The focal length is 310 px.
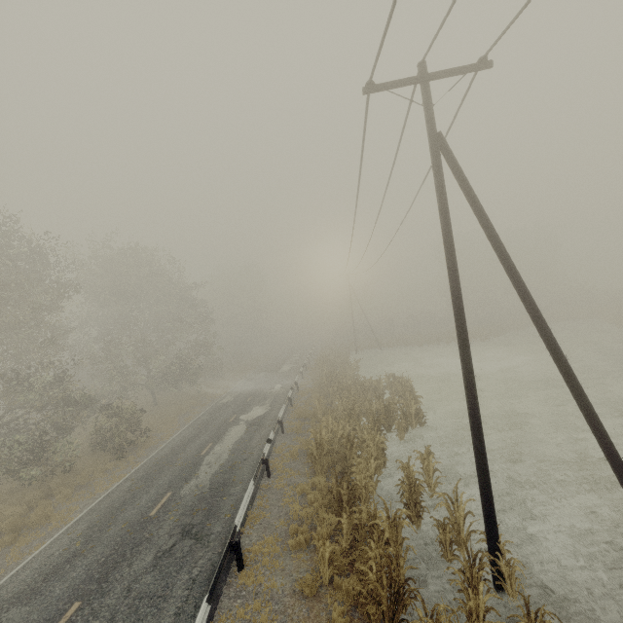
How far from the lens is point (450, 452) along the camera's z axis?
14203 mm

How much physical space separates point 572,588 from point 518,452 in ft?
22.3

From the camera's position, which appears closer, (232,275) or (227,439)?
(227,439)

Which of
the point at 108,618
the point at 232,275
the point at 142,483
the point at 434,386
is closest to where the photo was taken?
the point at 108,618

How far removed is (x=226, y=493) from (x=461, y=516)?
8857mm

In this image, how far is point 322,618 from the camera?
7062 mm

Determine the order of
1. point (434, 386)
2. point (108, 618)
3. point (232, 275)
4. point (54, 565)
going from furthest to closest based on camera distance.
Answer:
point (232, 275) > point (434, 386) > point (54, 565) > point (108, 618)

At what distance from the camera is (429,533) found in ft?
31.0

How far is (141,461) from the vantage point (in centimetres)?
1802

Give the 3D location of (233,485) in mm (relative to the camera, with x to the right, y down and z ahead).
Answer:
(-3333, 7391, 13250)

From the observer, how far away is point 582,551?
806 centimetres

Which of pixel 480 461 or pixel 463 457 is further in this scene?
pixel 463 457

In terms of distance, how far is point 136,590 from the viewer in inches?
331

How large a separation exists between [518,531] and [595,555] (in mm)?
1664

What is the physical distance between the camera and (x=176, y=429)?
913 inches

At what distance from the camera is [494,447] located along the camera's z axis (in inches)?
553

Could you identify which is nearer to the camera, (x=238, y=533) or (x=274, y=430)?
(x=238, y=533)
